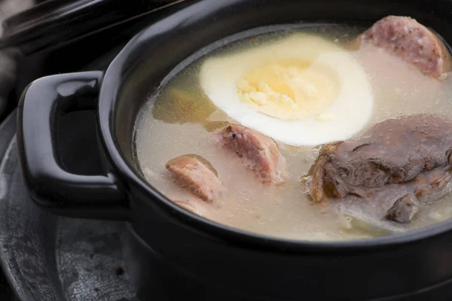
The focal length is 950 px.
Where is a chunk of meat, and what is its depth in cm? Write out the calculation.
Pixel: (410, 44)
Endpoints: (374, 25), (450, 64)
Apparent size = √((450 − 374)² + (64 − 25)²) = 85 px
Physical size ≈ 2.6 cm
Distance = focal length × physical size ÷ apparent size = 950 × 2.6 ÷ 85 = 29.1 cm
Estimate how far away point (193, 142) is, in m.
0.268
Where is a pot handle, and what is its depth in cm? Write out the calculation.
Pixel: (46, 150)
Endpoints: (43, 77), (82, 216)
Apparent size = √((82 − 43)² + (216 − 77)²) = 144 px
Physical size ≈ 3.5 cm
Distance = focal length × physical size ÷ apparent size = 950 × 3.5 ÷ 144 = 23.1 cm
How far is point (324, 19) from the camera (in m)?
0.312
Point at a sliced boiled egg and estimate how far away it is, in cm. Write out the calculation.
Pixel: (291, 89)
Endpoints: (200, 77), (371, 100)
Apparent size = √((371 − 200)² + (100 − 77)²) = 173 px
Physical size ≈ 5.2 cm
Distance = focal length × physical size ÷ apparent size = 950 × 5.2 ÷ 173 = 28.6 cm
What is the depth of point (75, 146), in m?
0.298
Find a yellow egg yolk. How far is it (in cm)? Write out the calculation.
Pixel: (290, 89)
Endpoints: (237, 89), (339, 89)
Apparent size = 339 − 237 = 102 px
Physical size ≈ 3.0 cm
Distance = focal length × physical size ÷ apparent size = 950 × 3.0 ÷ 102 = 27.9 cm
